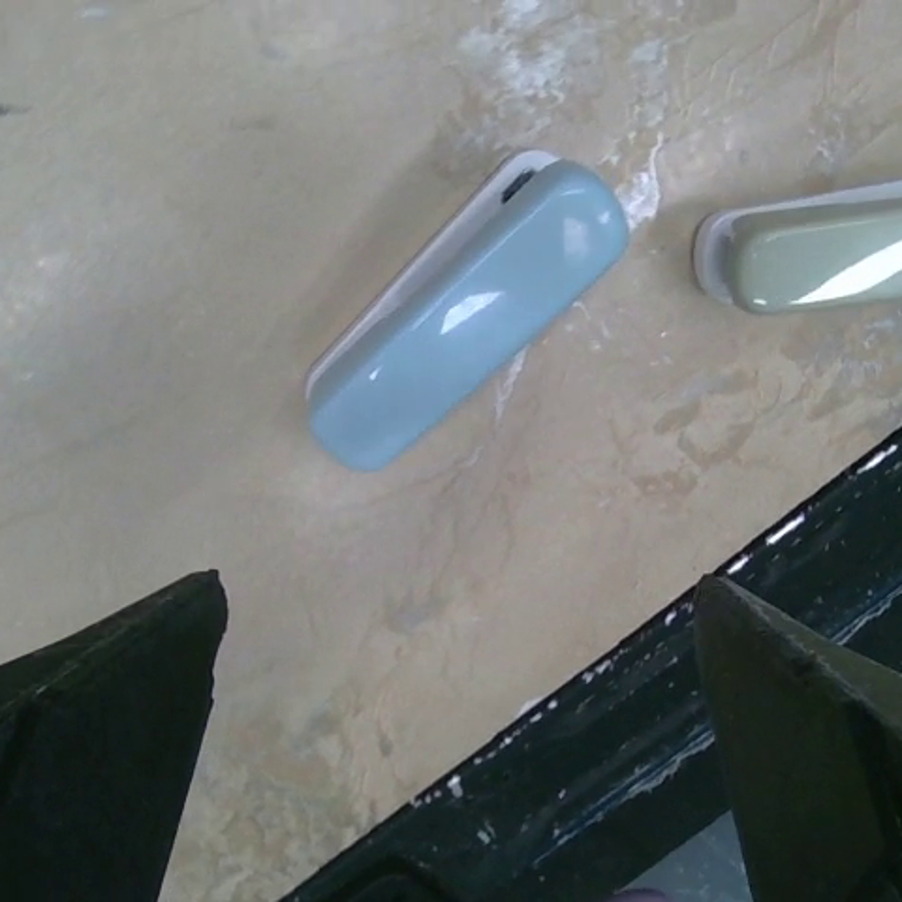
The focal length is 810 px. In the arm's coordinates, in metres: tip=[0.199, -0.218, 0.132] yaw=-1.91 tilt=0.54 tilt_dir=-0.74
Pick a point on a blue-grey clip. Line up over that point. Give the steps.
Blue-grey clip: pixel (532, 239)
Where the gripper would land: (402, 443)
Gap right in the image ~ 0.031 m
Gap up in the image ~ 0.056 m
Image right, in the arm's axes = (cos(yaw), sin(yaw)) = (cos(-1.91), sin(-1.91)) = (-0.333, -0.943)
Image up, in the arm's axes = (-sin(yaw), cos(yaw)) = (0.943, -0.333)
Move = gap right * image right + gap up * image up = 0.031 * (-0.333, -0.943) + 0.056 * (0.943, -0.333) = (0.042, -0.048) m
Goal = tip + move = (0.199, -0.218) + (0.042, -0.048) = (0.241, -0.266) m
Distance to move = sqrt(0.042**2 + (-0.048)**2) = 0.064 m
Lined up already (within 0.02 m)? 0.064 >= 0.02, so no
